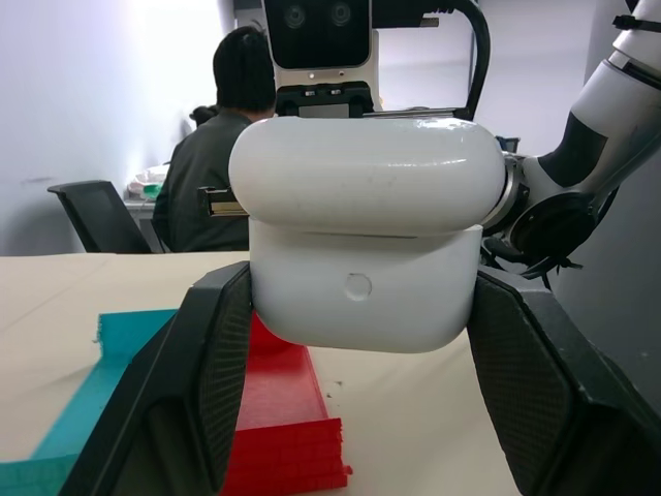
| true distance point (618, 78) to point (515, 302) (inches) | 11.3 |
| camera-to-point (289, 291) distance (inches) | 3.5 |
| point (618, 78) camera distance (inches) | 10.7 |
| d_depth(point (578, 141), point (473, 333)) (inches) | 7.9 |
